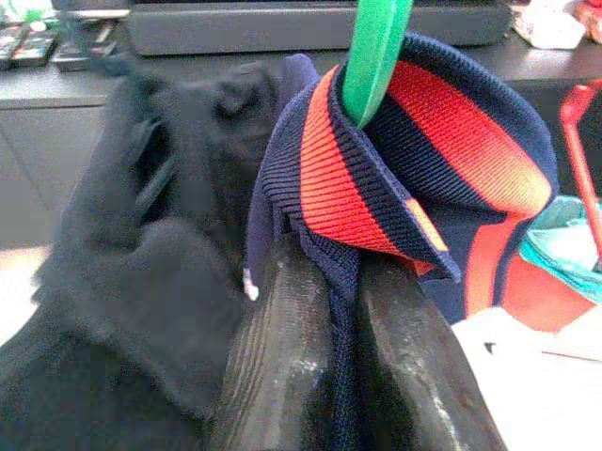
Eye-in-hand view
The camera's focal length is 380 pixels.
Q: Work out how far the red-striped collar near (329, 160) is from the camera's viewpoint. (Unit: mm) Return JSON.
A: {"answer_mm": 62}
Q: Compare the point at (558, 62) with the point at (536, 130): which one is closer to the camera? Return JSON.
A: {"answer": "point at (536, 130)"}
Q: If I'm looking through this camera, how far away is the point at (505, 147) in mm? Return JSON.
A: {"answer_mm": 73}
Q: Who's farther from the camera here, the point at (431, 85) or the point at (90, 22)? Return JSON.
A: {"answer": "point at (90, 22)"}
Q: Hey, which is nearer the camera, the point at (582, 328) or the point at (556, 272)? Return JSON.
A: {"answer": "point at (556, 272)"}
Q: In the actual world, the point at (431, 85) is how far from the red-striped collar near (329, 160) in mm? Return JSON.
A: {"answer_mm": 23}
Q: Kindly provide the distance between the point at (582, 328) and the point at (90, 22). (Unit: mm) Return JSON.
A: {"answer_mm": 1345}
